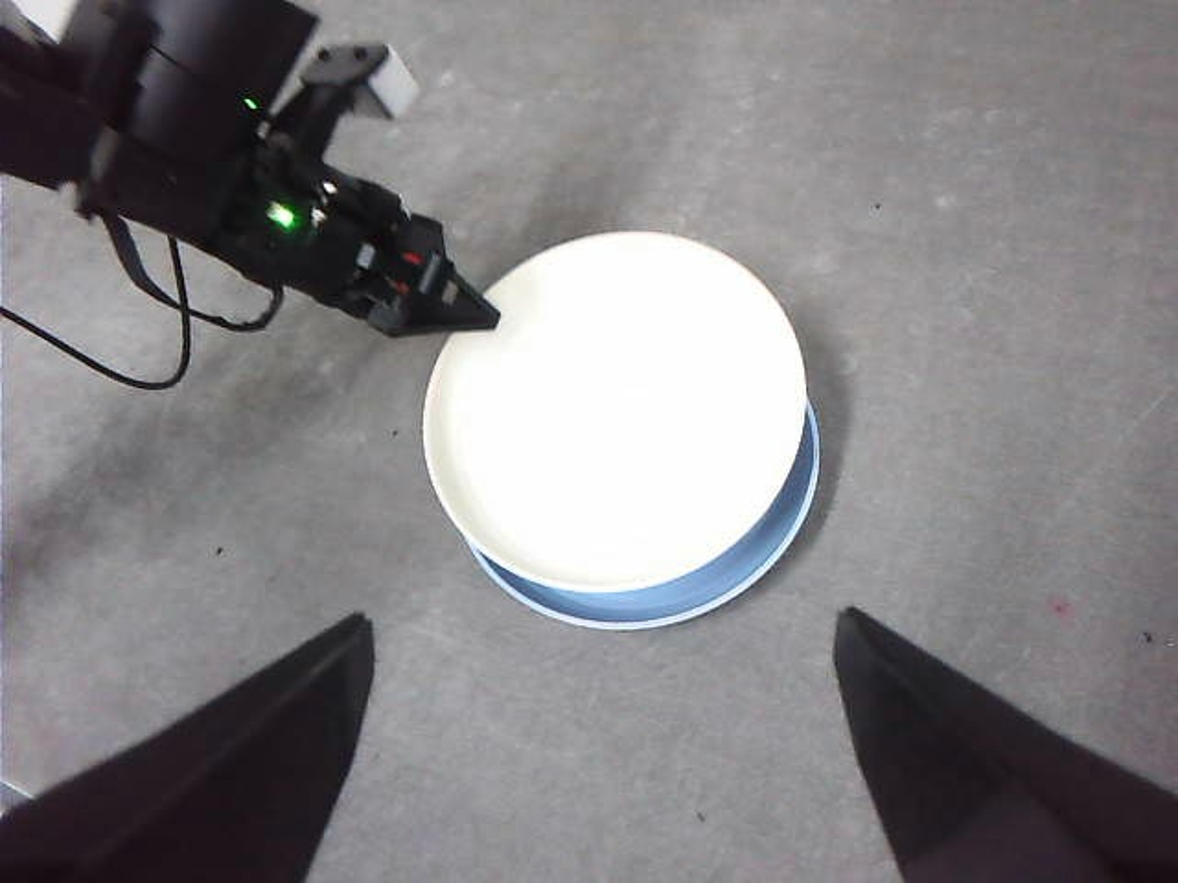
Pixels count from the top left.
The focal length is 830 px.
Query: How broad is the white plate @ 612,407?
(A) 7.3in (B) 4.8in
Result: A
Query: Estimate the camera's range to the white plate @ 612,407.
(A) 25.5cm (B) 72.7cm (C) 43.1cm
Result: C
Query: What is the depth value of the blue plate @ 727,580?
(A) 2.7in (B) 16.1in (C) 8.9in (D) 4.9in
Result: B
